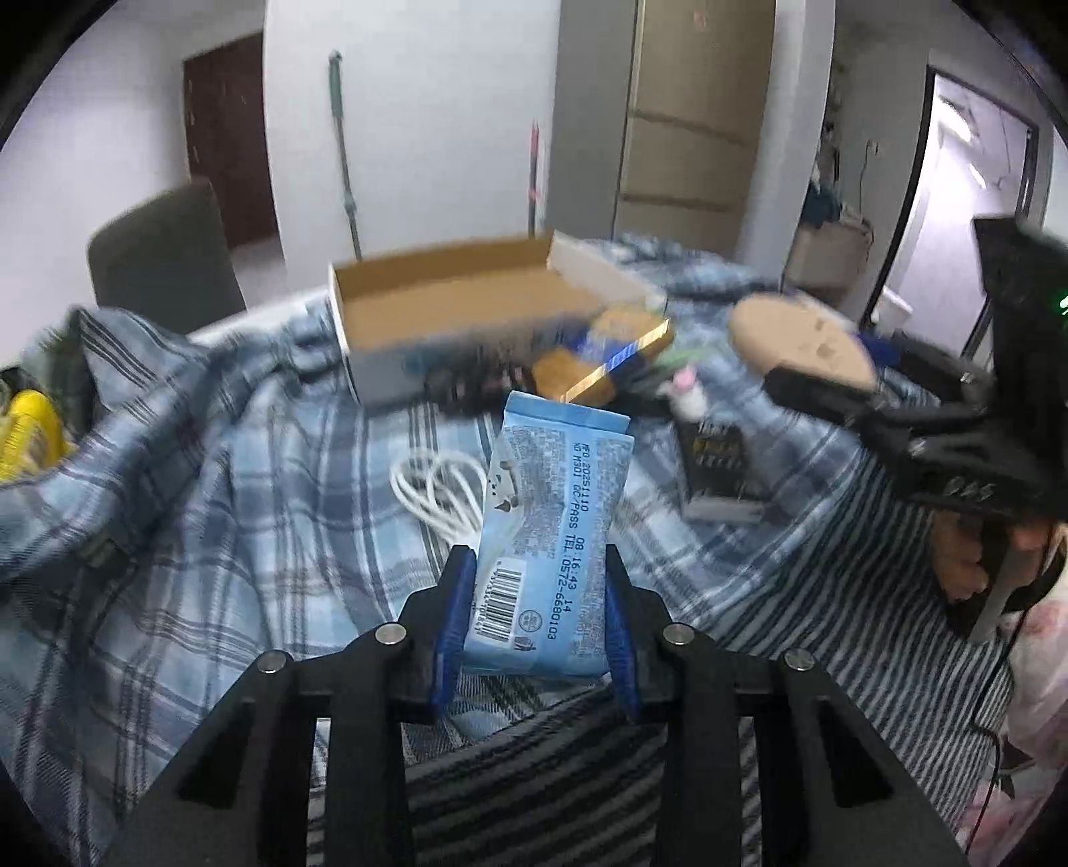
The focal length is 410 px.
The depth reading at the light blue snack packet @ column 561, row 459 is 12cm.
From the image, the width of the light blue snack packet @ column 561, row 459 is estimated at 3cm.
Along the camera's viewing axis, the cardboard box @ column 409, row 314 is 34cm out.
